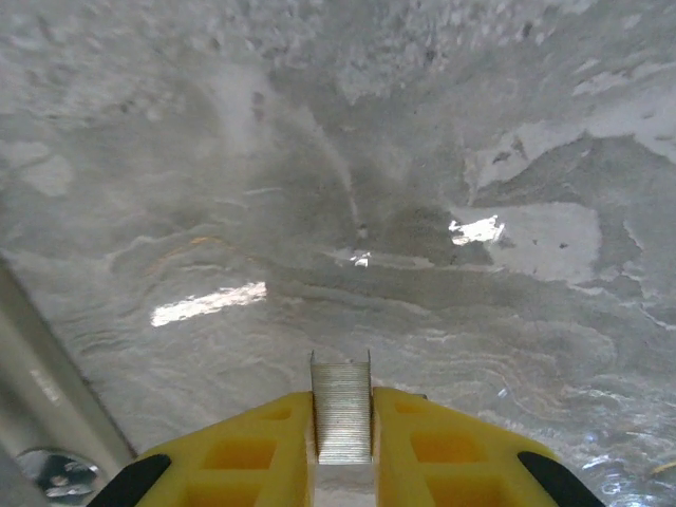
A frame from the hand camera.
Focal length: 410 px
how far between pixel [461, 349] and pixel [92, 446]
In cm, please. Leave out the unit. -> 11.5
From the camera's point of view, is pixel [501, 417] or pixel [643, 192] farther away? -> pixel [501, 417]
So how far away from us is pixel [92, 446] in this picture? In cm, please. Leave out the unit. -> 12.6
